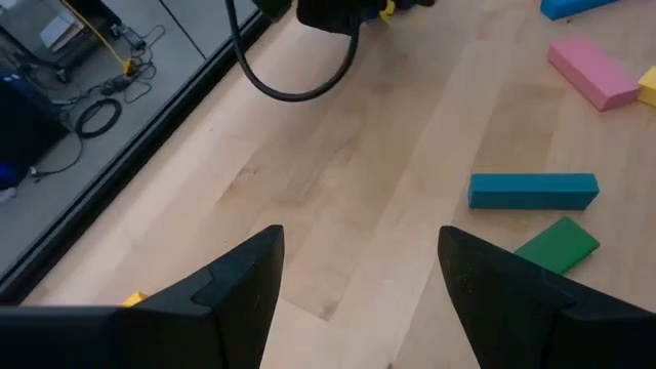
### As seen in the picture, which way should the gripper move horizontally to close the gap between itself and the green block near (x=557, y=244)?
A: right
B: left
A: right

### Which lateral direction should the end effector move to get clear of the teal bar?
A: right
B: left
B: left

### If the gripper moves 20 cm forward, will its fingertips overshoot the teal bar?
A: No
B: Yes
B: Yes

